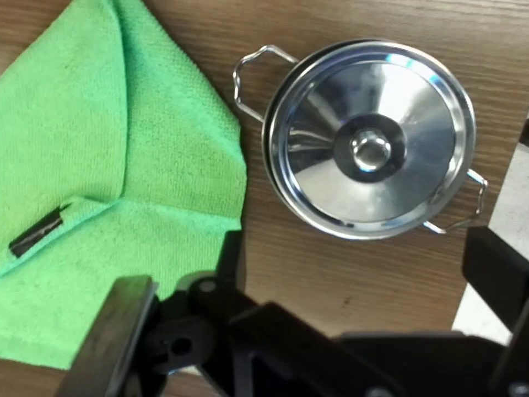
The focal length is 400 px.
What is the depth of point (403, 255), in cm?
25.8
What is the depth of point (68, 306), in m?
0.290
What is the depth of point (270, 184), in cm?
25.6
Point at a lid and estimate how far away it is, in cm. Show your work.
Pixel: (404, 189)
Edge pixels: (312, 225), (424, 52)
Size in the image = √((424 - 312)² + (225 - 52)²) = 206 px
Physical size ≈ 11.3 cm
Depth = focal length × physical size / size in the image = 400 × 11.3 / 206 = 21.9 cm
